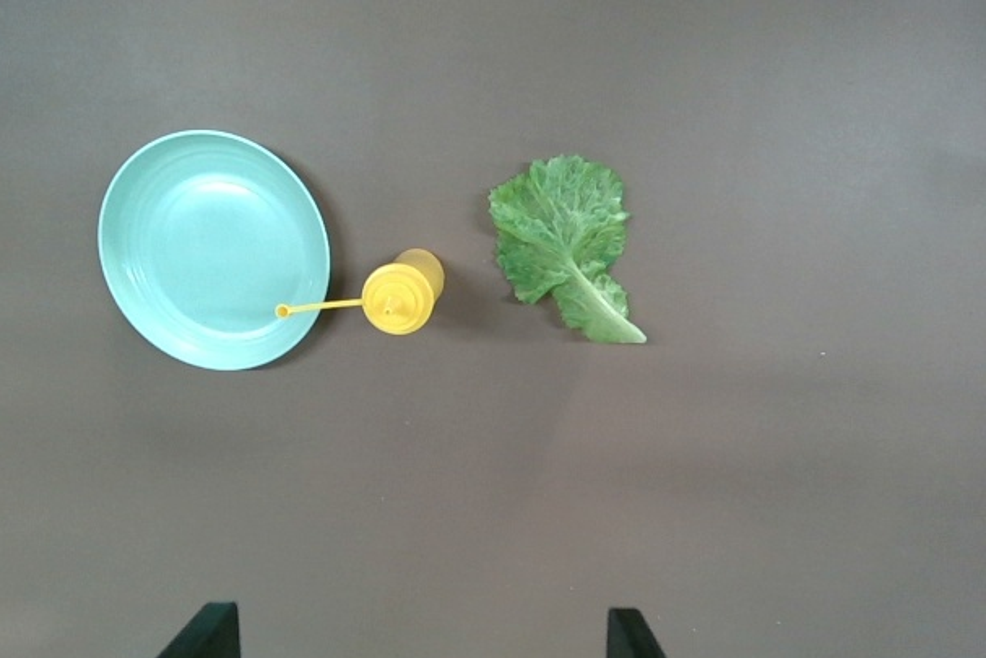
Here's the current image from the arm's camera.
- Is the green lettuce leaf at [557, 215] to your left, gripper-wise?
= no
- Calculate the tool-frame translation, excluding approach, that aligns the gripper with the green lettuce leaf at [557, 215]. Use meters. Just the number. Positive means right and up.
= (0.087, 0.164)
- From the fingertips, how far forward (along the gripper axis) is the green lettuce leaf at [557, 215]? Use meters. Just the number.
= 0.375
